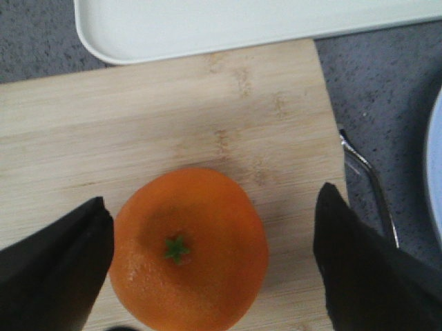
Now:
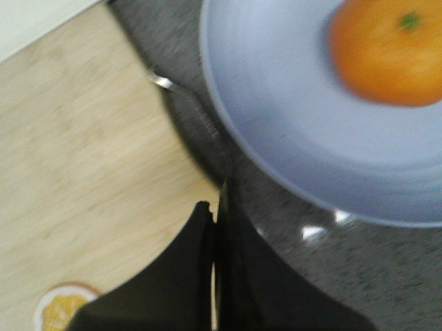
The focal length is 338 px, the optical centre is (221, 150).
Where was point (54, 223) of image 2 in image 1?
hidden
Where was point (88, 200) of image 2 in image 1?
hidden
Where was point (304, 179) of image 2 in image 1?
out of view
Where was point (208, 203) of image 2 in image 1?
on the gripper
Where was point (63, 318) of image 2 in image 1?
out of view
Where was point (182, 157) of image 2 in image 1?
hidden
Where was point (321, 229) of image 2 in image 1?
out of view
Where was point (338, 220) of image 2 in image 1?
out of view
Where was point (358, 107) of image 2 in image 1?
out of view
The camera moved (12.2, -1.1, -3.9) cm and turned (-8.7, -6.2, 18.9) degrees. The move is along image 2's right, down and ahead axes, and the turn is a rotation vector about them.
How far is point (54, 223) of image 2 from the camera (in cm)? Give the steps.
Same point in image 1: hidden, so can't triangulate
Depth ≈ 23.5 cm
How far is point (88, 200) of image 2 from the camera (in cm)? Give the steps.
Same point in image 1: hidden, so can't triangulate
Depth ≈ 23.2 cm
